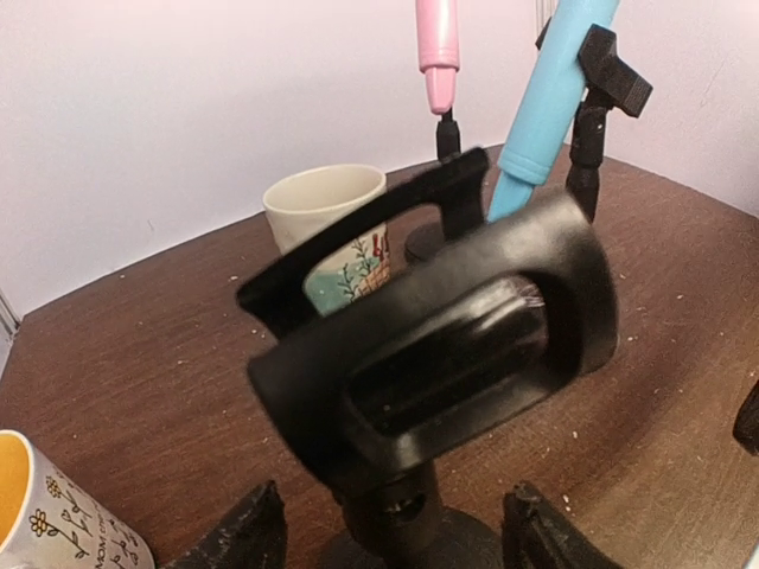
Q: Based on this photo, does the blue microphone at (554,91) appear right of the end effector?
a. Yes
b. No
A: a
Q: Quick check: is the pink microphone at (435,17) to the right of the end effector?
a. No
b. Yes
A: b
Q: robot gripper, reach the pink microphone at (435,17): which vertical image direction?
a. up
b. down
A: a
Q: Which vertical direction in image space increases the gripper's clearance from the blue microphone at (554,91)?
a. up
b. down
A: b
